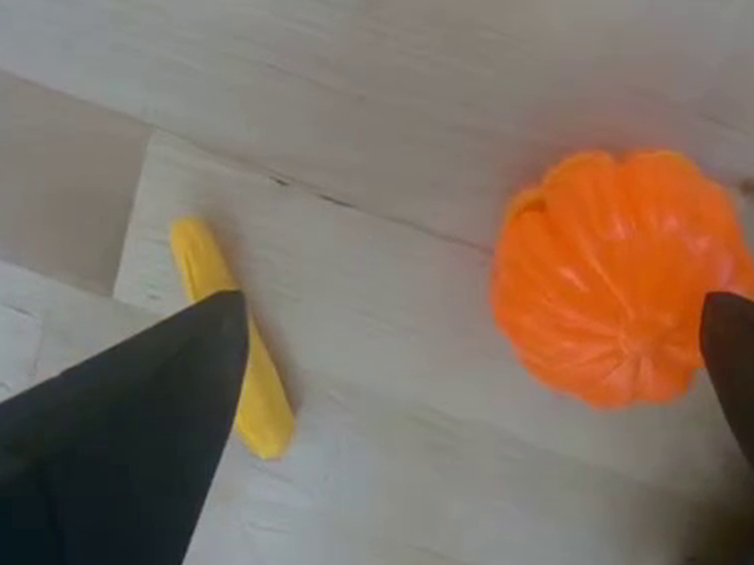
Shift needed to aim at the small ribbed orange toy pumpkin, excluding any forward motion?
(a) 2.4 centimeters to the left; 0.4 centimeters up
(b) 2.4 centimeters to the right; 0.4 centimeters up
b
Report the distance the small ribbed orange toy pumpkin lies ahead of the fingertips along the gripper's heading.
1.1 centimeters.
